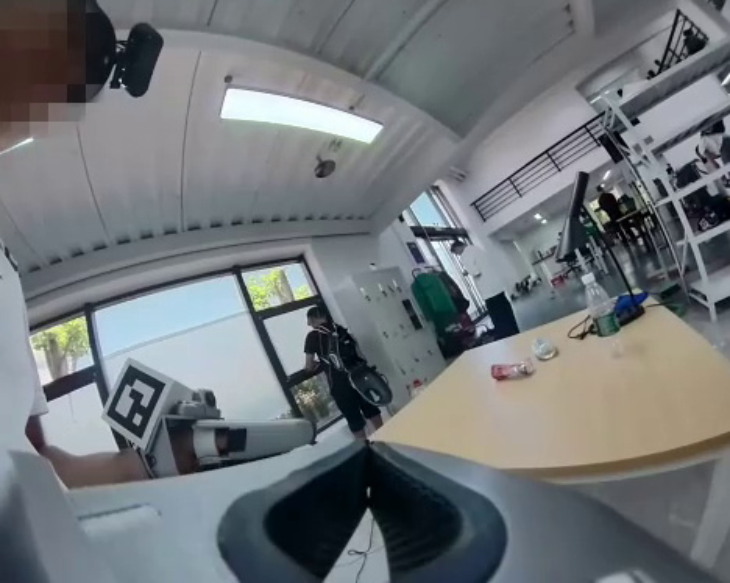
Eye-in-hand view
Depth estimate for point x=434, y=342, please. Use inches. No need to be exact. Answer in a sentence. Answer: Point x=434, y=342 appears at a camera distance of 114 in.
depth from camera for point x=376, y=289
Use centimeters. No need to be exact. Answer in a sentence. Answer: Point x=376, y=289 is at a depth of 274 cm.
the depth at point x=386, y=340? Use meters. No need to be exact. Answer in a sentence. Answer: In camera coordinates, point x=386, y=340 has a depth of 2.48 m.
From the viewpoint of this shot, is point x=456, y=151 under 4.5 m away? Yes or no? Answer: Yes.
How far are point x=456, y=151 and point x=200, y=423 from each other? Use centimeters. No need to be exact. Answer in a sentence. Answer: The distance from point x=456, y=151 to point x=200, y=423 is 315 cm.
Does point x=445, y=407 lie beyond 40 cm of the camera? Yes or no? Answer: Yes.
